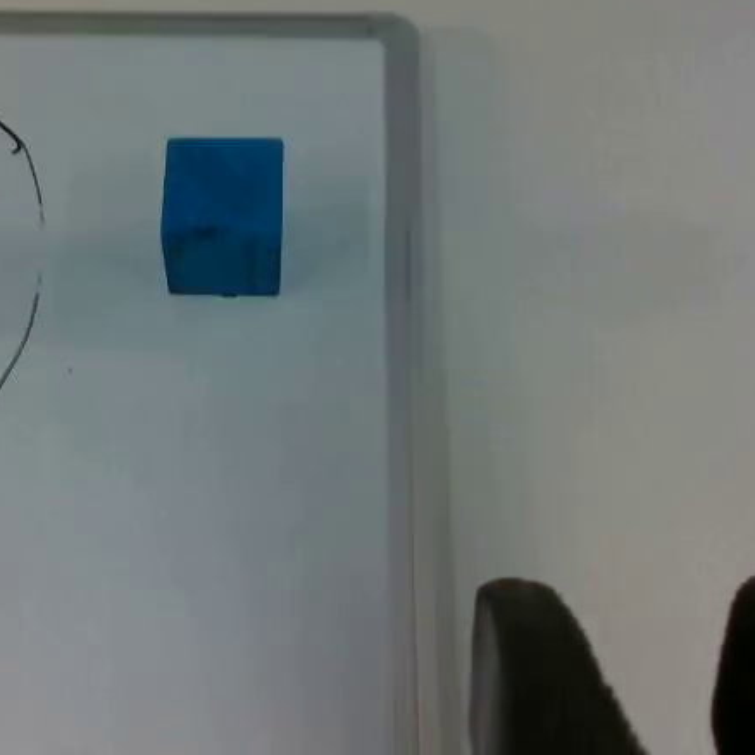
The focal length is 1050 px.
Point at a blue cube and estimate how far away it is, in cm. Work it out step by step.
Pixel: (224, 218)
Edges: (222, 138), (222, 295)
Size in pixels = 295 - 138 = 157 px
Actual size ≈ 6.7 cm
Distance from the camera = focal length * actual size / size in pixels = 1050 * 6.7 / 157 = 44.8 cm
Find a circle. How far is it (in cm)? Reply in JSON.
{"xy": [38, 271], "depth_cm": 47.0}
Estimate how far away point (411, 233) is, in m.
0.472
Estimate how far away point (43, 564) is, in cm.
40.6
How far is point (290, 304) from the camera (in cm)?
45.7
